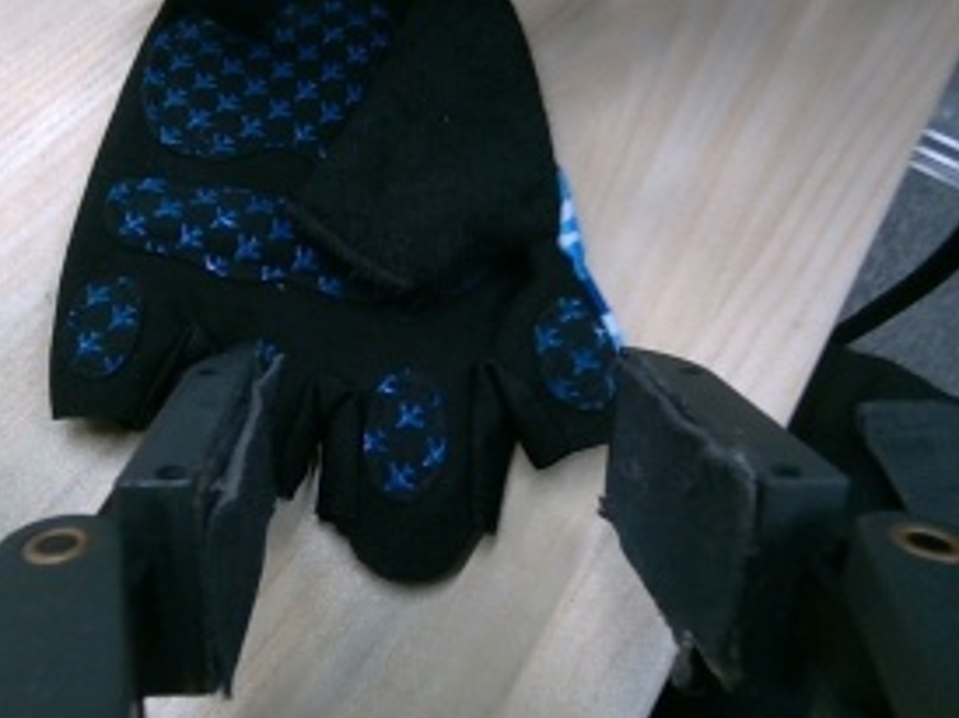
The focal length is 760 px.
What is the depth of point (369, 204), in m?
0.12
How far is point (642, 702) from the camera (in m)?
0.10
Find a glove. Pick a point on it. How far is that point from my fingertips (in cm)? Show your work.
Where the fingertips would meet: pixel (450, 393), depth ≈ 11.2 cm
Glove: pixel (316, 215), depth ≈ 12.4 cm
Forward = object depth - fingertip depth = 12.4 - 11.2 = 1.2 cm
Right of the fingertips ≈ -2.1 cm
Down from the fingertips ≈ -2.8 cm
Distance = sqrt(forward^2 + right^2 + down^2) = sqrt(1.2^2 + (-2.1)^2 + (-2.8)^2) = 3.7 cm
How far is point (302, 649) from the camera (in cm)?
10.4
